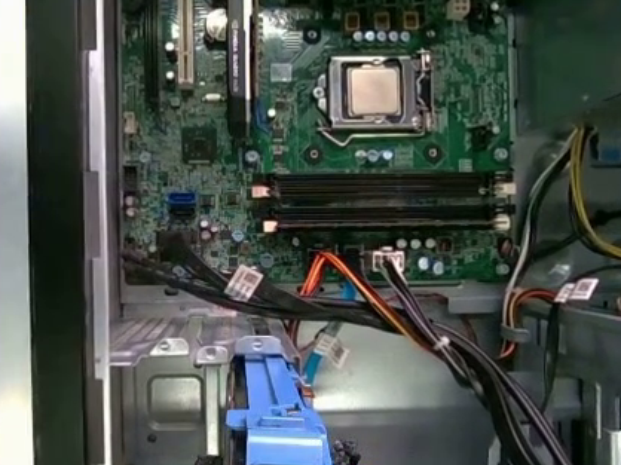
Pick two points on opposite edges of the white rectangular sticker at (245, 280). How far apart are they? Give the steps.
Physical size: about 1.9 cm
Edge pixels: (234, 299), (252, 269)
Size in pixels = sqrt((252 - 234)^2 + (299 - 269)^2) = 35 px
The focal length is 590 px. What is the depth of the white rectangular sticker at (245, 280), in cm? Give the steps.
Depth = focal length * physical size / size in pixels = 590 * 1.9 / 35 = 32.0 cm
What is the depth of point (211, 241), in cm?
36.5
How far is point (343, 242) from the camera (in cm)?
36.2
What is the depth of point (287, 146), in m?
0.366
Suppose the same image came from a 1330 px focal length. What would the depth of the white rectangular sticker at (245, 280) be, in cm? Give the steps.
Depth = focal length * physical size / size in pixels = 1330 * 1.9 / 35 = 72.2 cm
